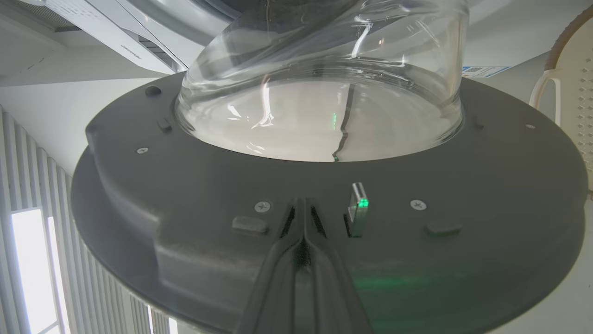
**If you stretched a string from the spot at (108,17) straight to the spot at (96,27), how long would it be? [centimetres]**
approx. 4.3 cm

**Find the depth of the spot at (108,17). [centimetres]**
approx. 27.2 cm

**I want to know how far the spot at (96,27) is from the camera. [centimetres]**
approx. 29.6 cm

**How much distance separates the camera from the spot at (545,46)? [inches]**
approx. 15.0 in

